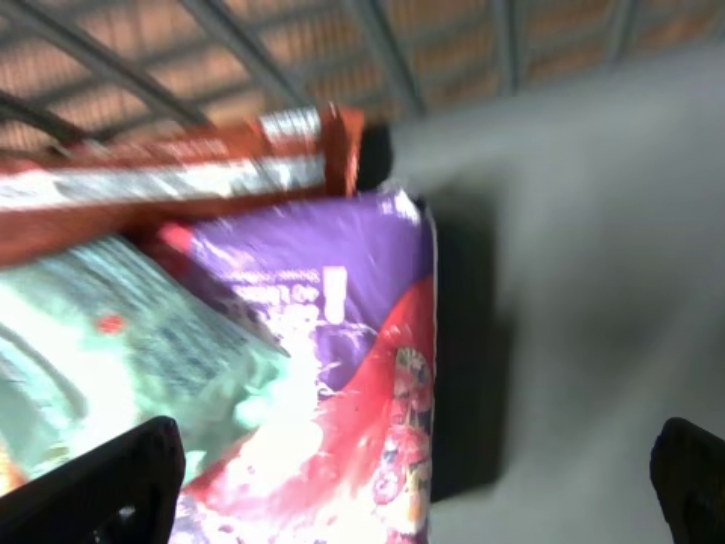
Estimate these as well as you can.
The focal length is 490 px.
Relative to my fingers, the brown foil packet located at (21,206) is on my left.
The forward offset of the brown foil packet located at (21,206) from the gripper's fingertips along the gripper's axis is 6.3 cm.
